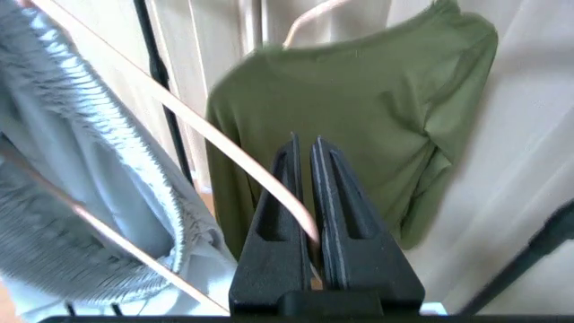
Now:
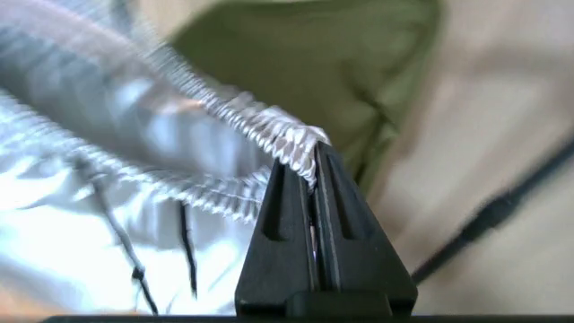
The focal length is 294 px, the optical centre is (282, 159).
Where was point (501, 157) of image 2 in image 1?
[556, 158]
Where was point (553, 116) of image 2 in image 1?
out of view
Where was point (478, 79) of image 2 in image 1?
[517, 85]
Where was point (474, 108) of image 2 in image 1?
[517, 113]
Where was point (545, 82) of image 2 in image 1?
out of view
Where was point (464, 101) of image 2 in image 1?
[504, 109]
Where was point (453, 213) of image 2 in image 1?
[509, 220]
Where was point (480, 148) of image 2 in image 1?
[529, 152]
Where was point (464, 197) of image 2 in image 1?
[519, 203]
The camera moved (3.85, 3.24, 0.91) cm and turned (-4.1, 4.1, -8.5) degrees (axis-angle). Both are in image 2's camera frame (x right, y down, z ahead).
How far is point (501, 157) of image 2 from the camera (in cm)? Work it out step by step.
In image 1: (556, 158)
Lens distortion: small
With the camera's turn undone = (556, 158) rotated by (4.1, -4.1, 8.5) degrees = (518, 174)
Shift in x = 518 − 501 = 17 px
Pixels from centre = 518 − 282 = 236 px
Depth = (focal length × move right − pixels from centre × move ahead) ÷ shift = (294 × 3.85 − 236 × 0.91) ÷ 17 = (1131.9 − 214.76) ÷ 17 = 917.14 ÷ 17 = 53.9 cm
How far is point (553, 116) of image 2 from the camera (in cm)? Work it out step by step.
In image 1: out of view, so can't triangulate
Depth by eye ≈ 44.7 cm
